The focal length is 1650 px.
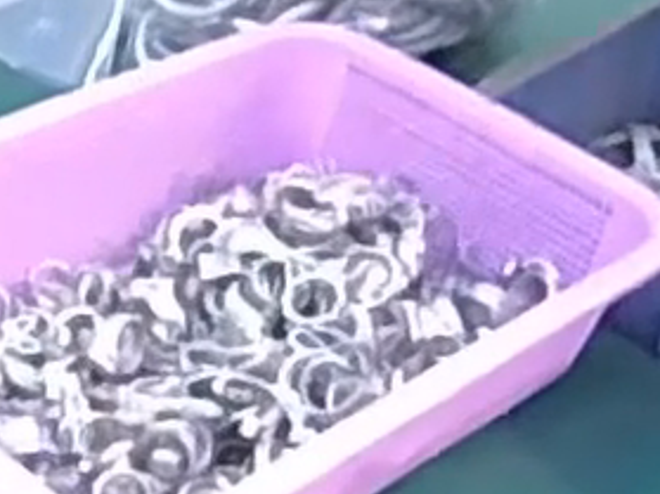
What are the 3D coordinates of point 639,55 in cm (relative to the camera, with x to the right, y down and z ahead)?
(15.4, -9.6, 83.2)

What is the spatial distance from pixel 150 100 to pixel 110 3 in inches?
6.26

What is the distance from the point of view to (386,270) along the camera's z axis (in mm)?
637

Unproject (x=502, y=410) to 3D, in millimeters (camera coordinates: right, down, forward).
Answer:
(66, 62, 642)

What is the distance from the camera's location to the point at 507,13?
2.810 feet

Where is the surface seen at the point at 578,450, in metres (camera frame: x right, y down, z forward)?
(0.095, 0.078, 0.642)

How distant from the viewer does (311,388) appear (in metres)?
0.597

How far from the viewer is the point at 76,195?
2.248ft

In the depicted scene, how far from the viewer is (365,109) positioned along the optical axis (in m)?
0.734

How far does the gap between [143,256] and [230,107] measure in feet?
0.284

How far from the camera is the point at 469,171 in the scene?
70.6 cm

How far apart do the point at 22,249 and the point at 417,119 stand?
0.595 ft

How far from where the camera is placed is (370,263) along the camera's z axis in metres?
0.640

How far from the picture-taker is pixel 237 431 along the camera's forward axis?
585 millimetres

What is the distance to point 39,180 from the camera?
26.43 inches

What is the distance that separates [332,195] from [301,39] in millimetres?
88
